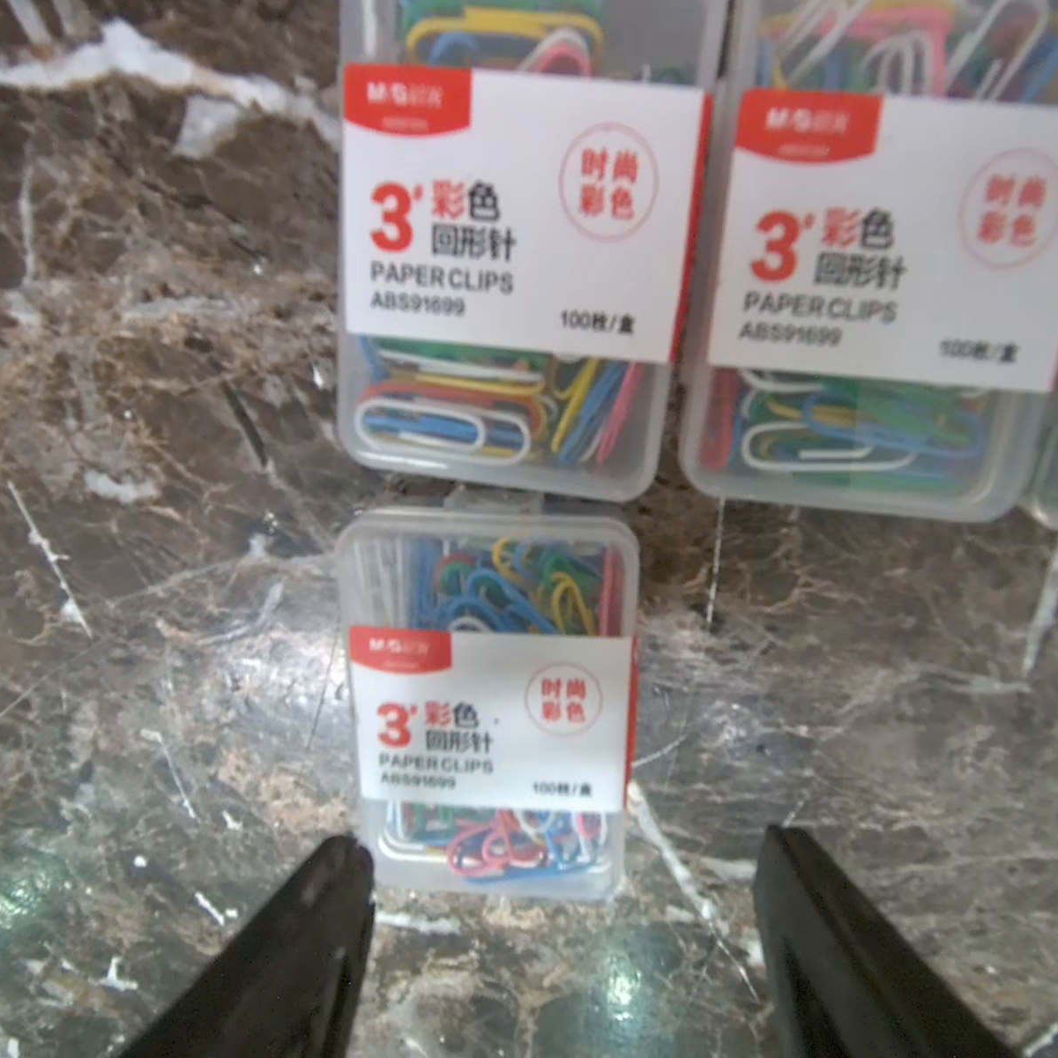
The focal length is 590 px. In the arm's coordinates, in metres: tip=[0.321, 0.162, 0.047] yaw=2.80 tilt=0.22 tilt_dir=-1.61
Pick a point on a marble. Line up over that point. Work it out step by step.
Marble: at (40, 487)
Spot straight below the gripper: (573, 804)
Gap right in the image ≈ -0.115 m
Gap up in the image ≈ 0.048 m
Image right, in the arm's axes = (cos(yaw), sin(yaw)) = (cos(2.80), sin(2.80)) = (-0.942, 0.335)
Image up, in the arm's axes = (-sin(yaw), cos(yaw)) = (-0.335, -0.942)
Move = gap right × image right + gap up × image up = -0.115 × (-0.942, 0.335) + 0.048 × (-0.335, -0.942) = (0.092, -0.084) m
New position = tip + move = (0.321, 0.162) + (0.092, -0.084) = (0.413, 0.078) m
Distance to move = √(0.092² + (-0.084)²) = 0.125 m
Lined up before moving (within 0.02 m)? 0.125 ≥ 0.02, so no
